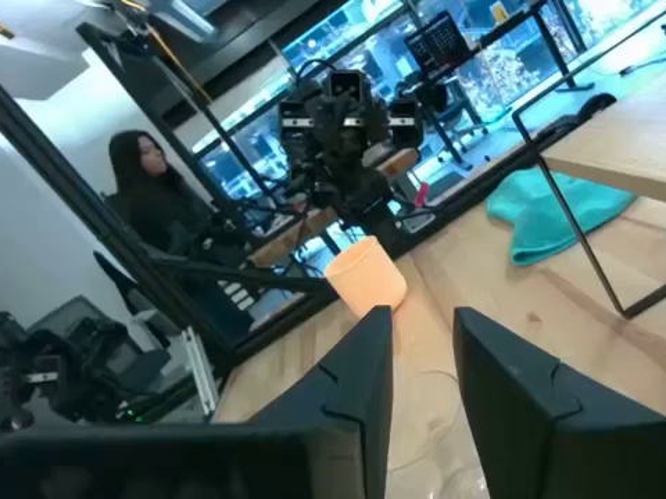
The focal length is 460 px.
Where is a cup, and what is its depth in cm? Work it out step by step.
Location: (362, 275)
Opposite edges: (341, 299), (393, 262)
Size in pixels = sqrt((393 - 341)^2 + (299 - 262)^2) = 64 px
Real size: about 8.4 cm
Depth = focal length * real size / size in pixels = 460 * 8.4 / 64 = 60.4 cm
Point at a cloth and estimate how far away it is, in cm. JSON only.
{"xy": [545, 222], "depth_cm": 50.7}
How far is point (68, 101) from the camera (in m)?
3.156
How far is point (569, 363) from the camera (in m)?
0.341
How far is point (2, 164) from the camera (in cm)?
315.6
